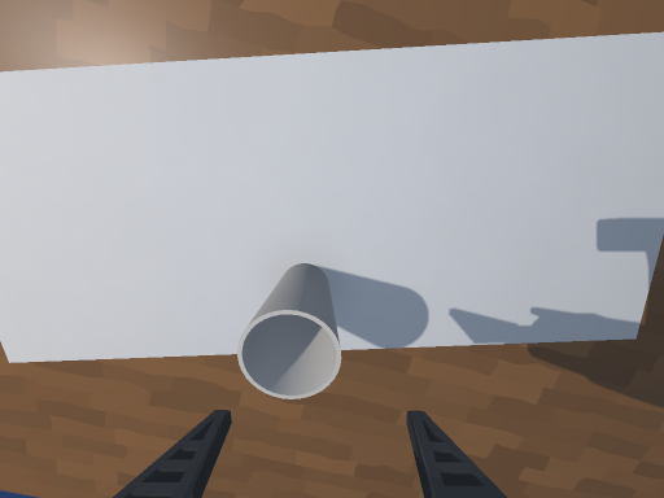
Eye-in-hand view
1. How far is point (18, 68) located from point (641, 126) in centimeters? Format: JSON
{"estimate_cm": 51.6}
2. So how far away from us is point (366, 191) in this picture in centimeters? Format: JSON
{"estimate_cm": 28.4}
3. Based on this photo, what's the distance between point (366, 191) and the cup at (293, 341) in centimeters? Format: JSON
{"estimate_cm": 14.5}
